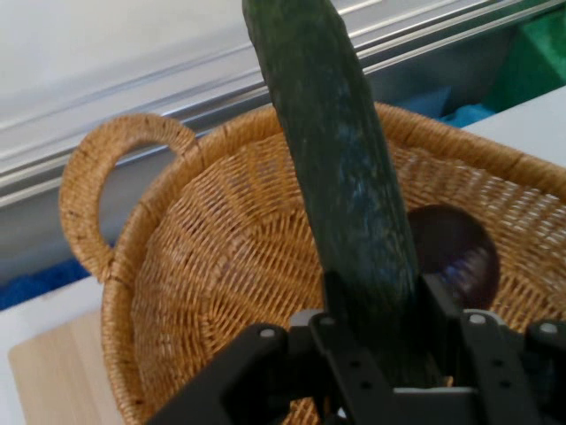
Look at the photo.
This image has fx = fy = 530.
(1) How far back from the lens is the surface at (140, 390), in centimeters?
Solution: 30.9 centimeters
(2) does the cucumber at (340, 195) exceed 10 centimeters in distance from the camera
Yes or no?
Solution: yes
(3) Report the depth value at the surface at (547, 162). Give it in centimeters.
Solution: 34.4 centimeters
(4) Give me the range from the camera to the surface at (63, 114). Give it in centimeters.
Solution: 48.8 centimeters
